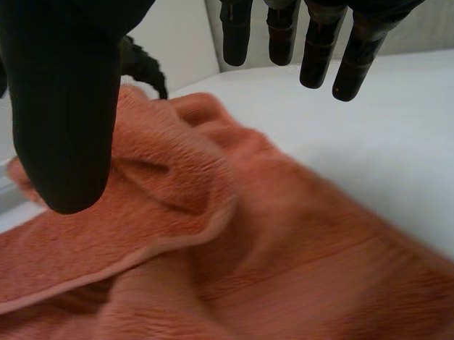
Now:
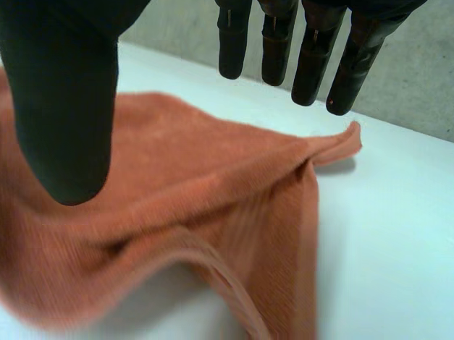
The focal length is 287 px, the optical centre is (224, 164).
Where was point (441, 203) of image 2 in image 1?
out of view
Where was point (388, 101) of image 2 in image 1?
out of view
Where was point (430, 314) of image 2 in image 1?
out of view
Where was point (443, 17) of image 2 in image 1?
out of view
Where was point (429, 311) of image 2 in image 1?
out of view
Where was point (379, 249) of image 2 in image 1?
out of view
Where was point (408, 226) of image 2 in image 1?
out of view
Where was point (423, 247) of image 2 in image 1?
out of view
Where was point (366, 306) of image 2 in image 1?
out of view
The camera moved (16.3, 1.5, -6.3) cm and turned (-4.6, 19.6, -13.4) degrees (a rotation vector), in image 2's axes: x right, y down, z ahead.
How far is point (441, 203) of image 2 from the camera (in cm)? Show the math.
Same point in image 1: out of view, so can't triangulate
Depth by eye: about 32.2 cm
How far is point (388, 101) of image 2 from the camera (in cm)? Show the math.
Same point in image 1: out of view, so can't triangulate
Depth by eye: about 57.4 cm
